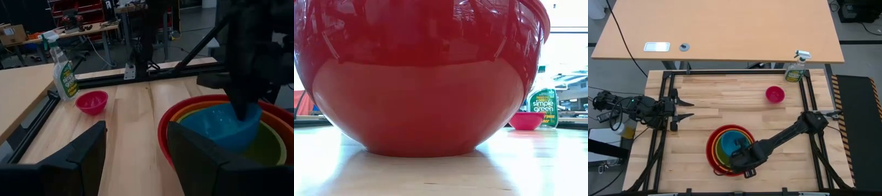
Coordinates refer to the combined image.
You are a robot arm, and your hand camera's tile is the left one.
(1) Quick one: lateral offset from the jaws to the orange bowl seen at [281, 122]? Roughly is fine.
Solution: 0.28 meters to the right.
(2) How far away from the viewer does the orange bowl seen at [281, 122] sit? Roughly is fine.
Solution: 0.32 meters.
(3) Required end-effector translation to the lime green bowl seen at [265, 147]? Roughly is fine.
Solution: 0.25 meters to the right, 0.14 meters down and 0.18 meters forward.
